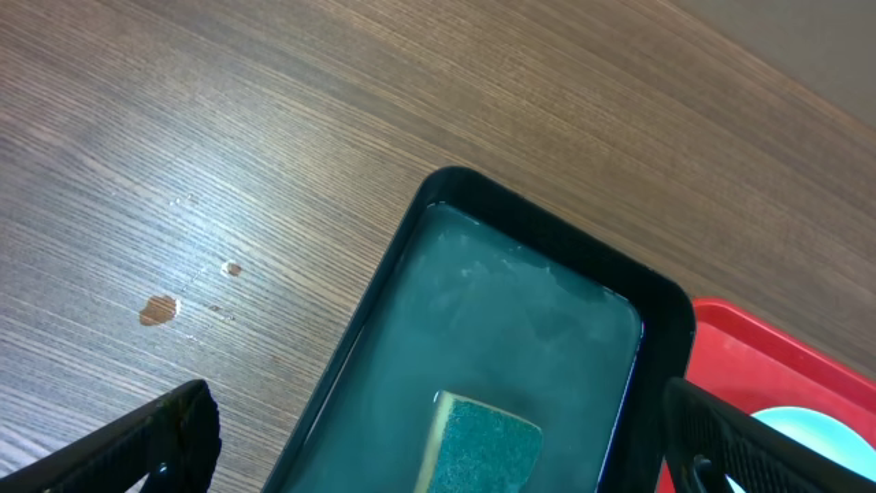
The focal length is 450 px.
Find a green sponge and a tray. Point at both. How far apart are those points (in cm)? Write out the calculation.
Green sponge: at (485, 443), depth ≈ 23.0 cm
Tray: at (756, 367), depth ≈ 31.3 cm
Offset in the image plane ≈ 20.3 cm
Depth offset = 31.3 - 23.0 = 8.3 cm
Total distance = √(offset in the image plane² + depth offset²) = √(20.3² + 8.3²) = 21.9 cm
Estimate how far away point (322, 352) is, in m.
0.251
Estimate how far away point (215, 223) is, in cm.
25.5
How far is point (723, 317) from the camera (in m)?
0.308
